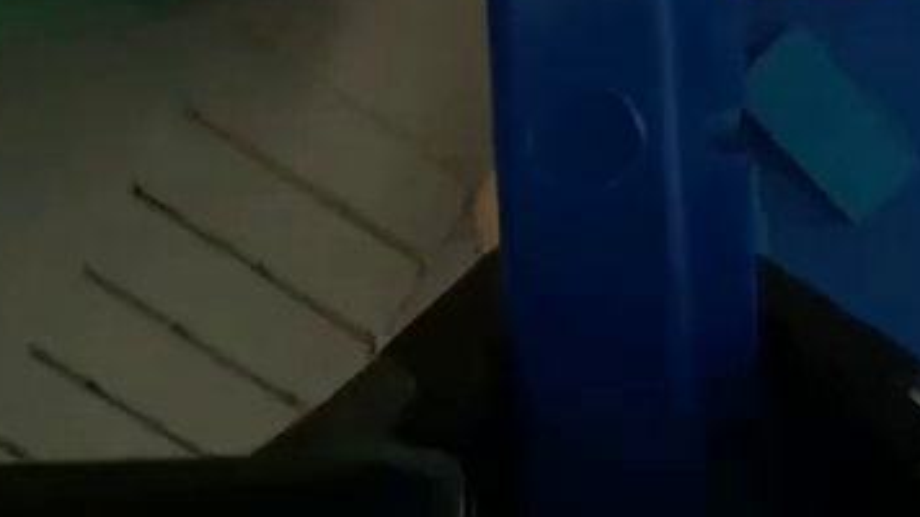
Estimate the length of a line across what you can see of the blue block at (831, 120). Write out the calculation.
True size ≈ 2.9 cm
Edge pixels: (790, 160), (862, 92)
Size in the image = sqrt((862 - 790)^2 + (160 - 92)^2) = 99 px
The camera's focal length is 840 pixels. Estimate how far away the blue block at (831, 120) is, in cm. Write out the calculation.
Depth = focal length * true size / size in the image = 840 * 2.9 / 99 = 24.6 cm
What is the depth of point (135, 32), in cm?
28.5
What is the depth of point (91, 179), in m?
0.285
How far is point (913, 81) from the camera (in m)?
0.269
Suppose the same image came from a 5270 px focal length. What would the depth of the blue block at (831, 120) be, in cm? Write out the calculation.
Depth = focal length * true size / size in the image = 5270 * 2.9 / 99 = 154.4 cm
